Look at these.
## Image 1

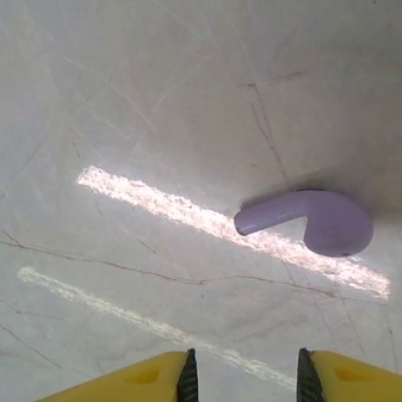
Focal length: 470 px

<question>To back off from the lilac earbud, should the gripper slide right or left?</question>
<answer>left</answer>
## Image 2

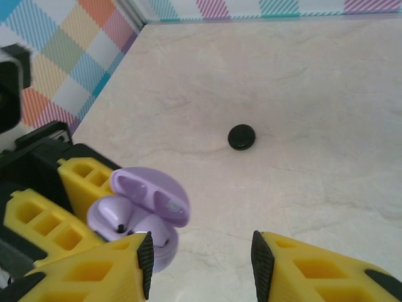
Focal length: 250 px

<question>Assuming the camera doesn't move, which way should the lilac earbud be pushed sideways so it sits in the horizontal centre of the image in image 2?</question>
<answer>right</answer>
